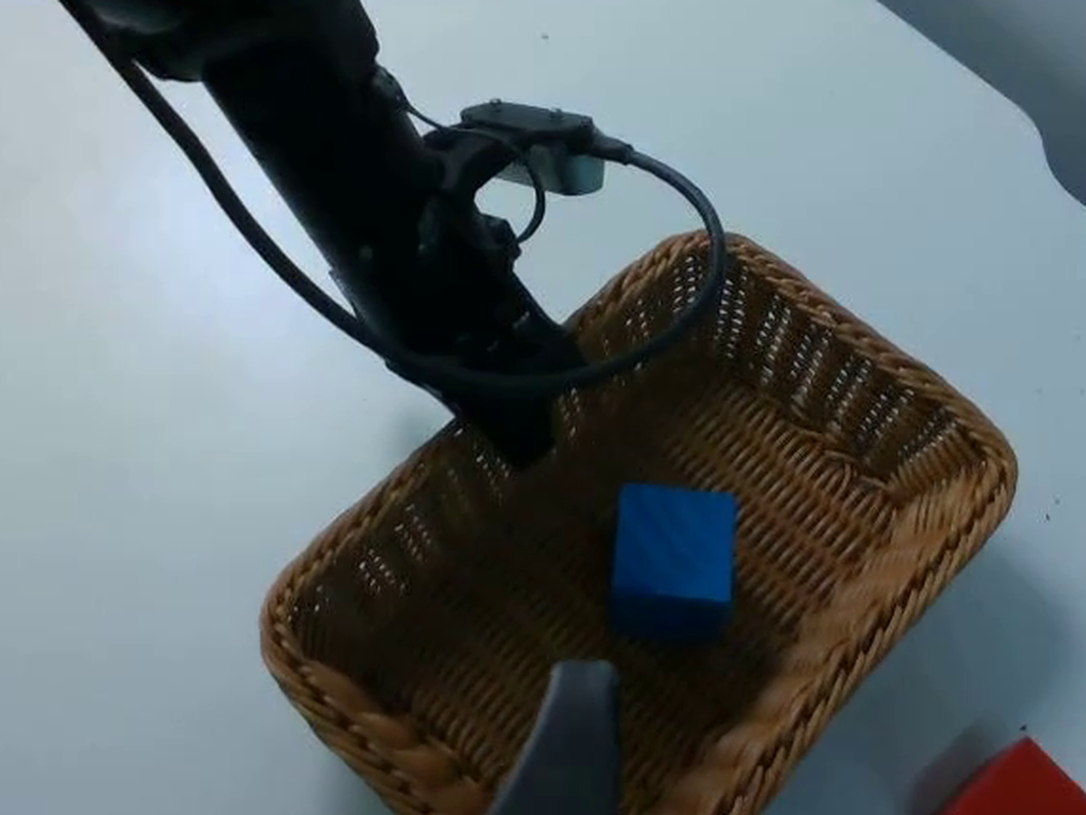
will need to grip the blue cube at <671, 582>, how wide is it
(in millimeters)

48mm

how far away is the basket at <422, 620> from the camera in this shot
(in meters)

0.519m

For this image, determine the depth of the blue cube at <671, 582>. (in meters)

0.473m

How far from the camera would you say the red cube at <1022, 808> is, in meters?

0.450m

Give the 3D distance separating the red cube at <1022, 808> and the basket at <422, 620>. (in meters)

0.257m

